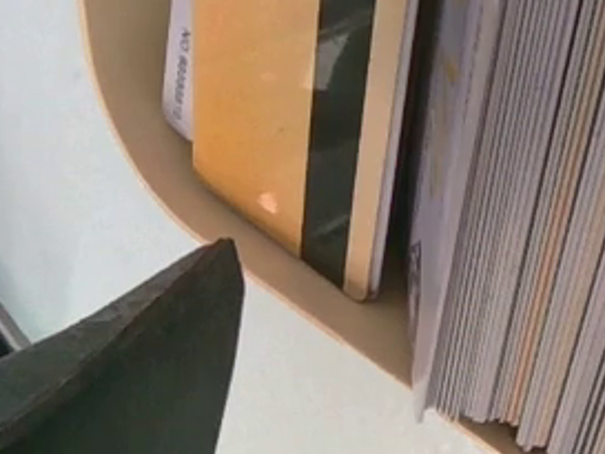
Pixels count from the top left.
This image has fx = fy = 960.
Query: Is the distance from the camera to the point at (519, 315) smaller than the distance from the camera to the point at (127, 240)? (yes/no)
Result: yes
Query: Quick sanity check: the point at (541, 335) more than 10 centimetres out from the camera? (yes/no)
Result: yes
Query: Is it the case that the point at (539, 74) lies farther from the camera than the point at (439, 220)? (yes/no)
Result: no
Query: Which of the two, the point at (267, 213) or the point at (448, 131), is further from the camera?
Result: the point at (267, 213)
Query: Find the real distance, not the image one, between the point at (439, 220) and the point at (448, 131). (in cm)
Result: 1.6 centimetres
